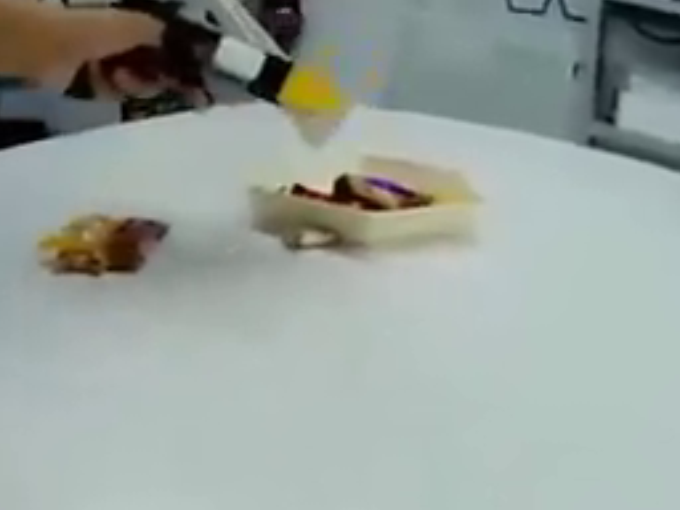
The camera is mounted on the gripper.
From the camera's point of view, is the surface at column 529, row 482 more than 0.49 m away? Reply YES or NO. NO.
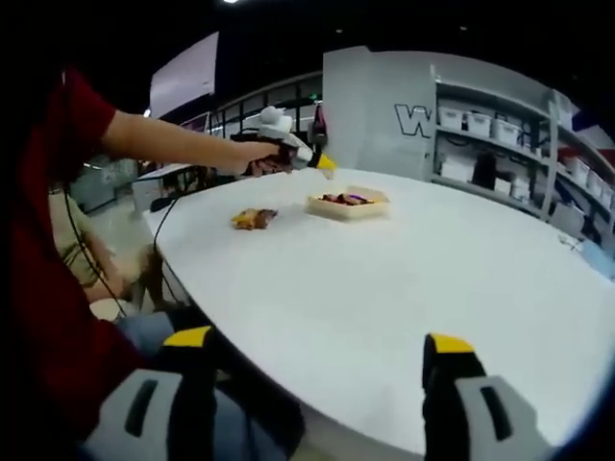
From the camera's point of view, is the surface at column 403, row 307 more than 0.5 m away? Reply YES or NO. NO.
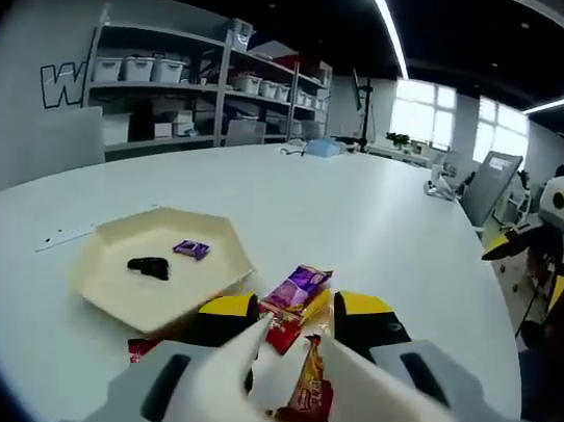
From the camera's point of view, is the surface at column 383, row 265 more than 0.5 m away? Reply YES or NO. NO.
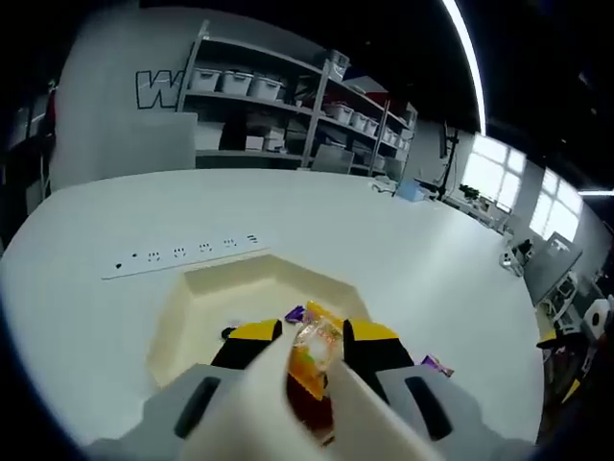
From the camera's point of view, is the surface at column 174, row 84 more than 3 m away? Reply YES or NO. NO.
